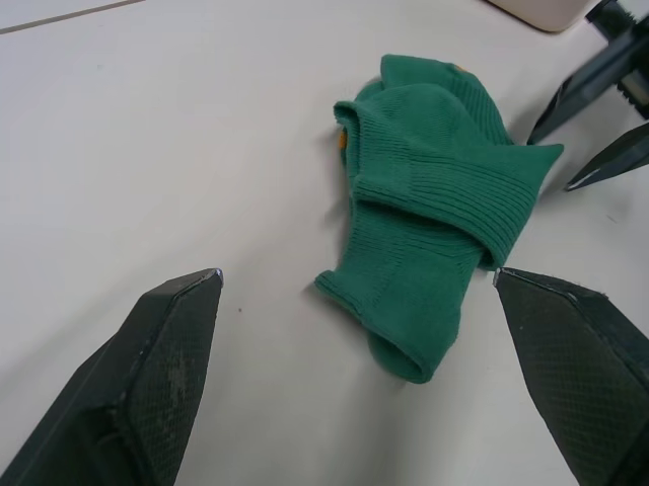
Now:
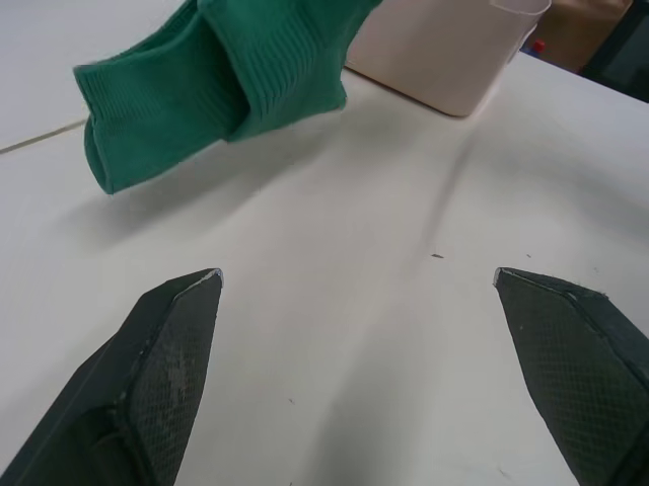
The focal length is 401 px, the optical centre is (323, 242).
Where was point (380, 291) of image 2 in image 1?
hidden
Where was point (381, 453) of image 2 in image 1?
[443, 362]
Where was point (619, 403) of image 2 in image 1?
on the gripper
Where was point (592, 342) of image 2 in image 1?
on the gripper
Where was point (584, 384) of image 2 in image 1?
on the gripper
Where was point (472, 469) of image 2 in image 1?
hidden
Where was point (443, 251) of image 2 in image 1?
hidden
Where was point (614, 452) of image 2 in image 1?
on the gripper
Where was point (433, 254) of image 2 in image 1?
hidden
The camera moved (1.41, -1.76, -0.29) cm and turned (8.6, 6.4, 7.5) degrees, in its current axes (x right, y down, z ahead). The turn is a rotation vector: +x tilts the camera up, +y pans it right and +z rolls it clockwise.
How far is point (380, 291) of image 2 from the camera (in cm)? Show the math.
Match in image 1: hidden, so can't triangulate
Depth by eye ≈ 21.1 cm
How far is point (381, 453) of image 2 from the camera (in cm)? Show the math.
Match in image 1: (443, 362)
Lens distortion: small
Corrected for the turn = (443, 362) rotated by (-8.6, -6.4, -7.5) degrees = (420, 412)
Disparity in y = 412 − 453 = -41 px
Pixels from centre = 412 − 242 = 170 px
Depth = (focal length × move down − pixels from centre × move ahead) ÷ disparity = (401 × (-1.76) − 170 × (-0.29)) ÷ (-41) = (-705.76 − (-49.3)) ÷ (-41) = -656.46 ÷ (-41) = 16.0 cm
